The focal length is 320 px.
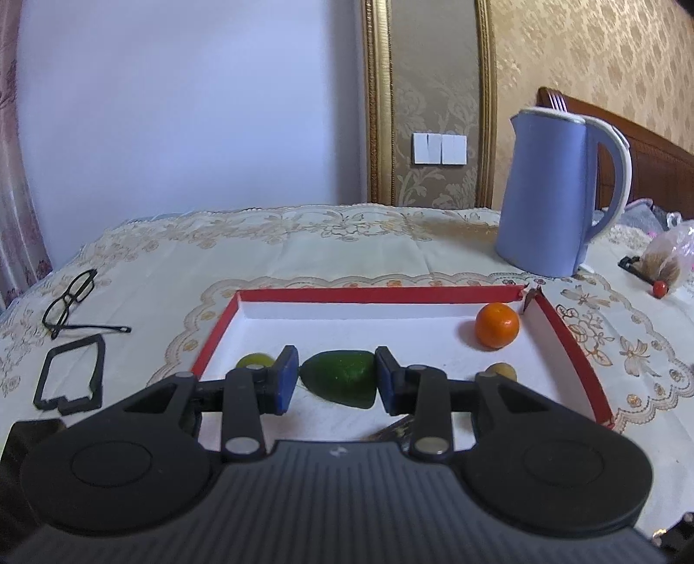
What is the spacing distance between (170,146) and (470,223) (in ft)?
2.76

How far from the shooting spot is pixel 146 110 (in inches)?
29.63

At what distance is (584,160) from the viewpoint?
0.32 metres

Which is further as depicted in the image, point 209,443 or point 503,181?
point 503,181

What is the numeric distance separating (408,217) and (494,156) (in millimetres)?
520

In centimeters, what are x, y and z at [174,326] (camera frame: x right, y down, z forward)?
(-18.2, 5.8, 32.5)

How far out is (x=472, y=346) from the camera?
0.28 metres

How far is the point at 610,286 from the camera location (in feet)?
1.16

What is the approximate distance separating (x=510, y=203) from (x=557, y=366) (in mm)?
264

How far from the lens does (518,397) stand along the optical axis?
0.247 ft

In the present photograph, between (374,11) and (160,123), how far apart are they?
68.5 cm

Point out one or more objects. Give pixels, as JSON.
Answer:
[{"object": "dark green pointed fruit", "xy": [339, 378]}]

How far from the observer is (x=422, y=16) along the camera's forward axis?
667 mm

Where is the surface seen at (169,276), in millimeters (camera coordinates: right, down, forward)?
(-246, 3, 430)

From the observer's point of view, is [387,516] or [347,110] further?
[347,110]

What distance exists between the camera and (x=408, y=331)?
1.000ft

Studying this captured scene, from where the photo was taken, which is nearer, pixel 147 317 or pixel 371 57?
pixel 147 317

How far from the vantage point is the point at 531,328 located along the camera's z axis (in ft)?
0.95
